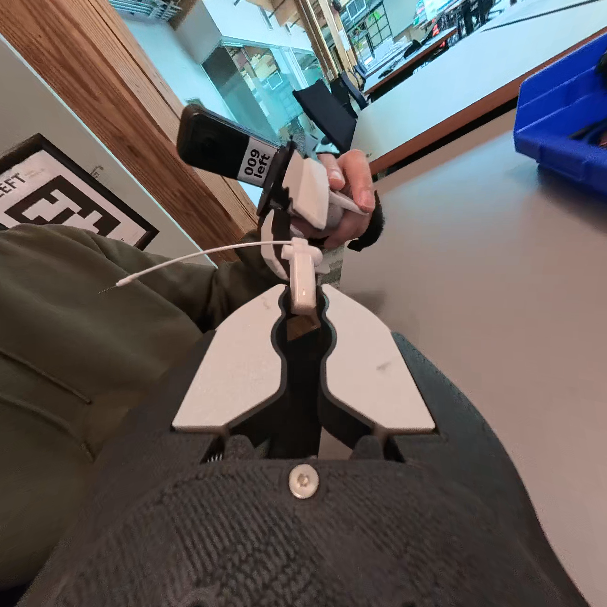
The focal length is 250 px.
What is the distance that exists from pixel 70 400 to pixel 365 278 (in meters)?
0.377

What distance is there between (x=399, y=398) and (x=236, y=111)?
5995 mm

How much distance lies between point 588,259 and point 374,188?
0.469 m

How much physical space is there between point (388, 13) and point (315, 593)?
6.861 m

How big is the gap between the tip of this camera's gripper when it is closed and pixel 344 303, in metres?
0.039

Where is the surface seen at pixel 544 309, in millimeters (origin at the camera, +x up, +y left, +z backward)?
(-5, -199, -211)

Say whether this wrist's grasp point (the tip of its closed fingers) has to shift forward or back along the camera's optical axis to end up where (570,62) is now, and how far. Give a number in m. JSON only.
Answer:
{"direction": "forward", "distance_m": 0.144}

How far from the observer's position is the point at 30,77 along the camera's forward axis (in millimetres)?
2261

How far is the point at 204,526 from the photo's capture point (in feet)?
0.145

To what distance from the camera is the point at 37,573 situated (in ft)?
0.601

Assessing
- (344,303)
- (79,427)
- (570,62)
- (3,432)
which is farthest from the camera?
(570,62)

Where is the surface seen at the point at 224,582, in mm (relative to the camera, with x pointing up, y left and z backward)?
(-42, 12, -39)

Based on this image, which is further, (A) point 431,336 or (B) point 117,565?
(A) point 431,336

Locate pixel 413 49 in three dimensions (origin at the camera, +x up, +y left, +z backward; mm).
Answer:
(2342, -1010, -2348)

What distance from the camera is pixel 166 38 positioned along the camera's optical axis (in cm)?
377.8

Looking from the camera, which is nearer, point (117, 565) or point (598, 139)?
point (117, 565)

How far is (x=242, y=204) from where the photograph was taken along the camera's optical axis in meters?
0.811

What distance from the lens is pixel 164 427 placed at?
0.063 meters

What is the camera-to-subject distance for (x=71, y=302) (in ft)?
0.991

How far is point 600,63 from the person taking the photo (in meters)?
0.266

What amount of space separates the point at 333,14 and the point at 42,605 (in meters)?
6.892

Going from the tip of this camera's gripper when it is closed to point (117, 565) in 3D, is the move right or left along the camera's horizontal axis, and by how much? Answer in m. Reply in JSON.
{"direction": "left", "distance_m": 0.029}

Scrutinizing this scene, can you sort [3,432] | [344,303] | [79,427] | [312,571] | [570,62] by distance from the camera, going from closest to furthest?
[312,571]
[344,303]
[3,432]
[79,427]
[570,62]

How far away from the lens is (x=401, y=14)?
14.294 feet

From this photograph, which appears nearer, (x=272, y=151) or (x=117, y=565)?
(x=117, y=565)

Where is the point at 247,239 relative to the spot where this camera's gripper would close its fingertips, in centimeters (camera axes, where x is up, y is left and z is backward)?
(7.6, 7.4, -19.0)

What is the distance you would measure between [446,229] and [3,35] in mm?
976
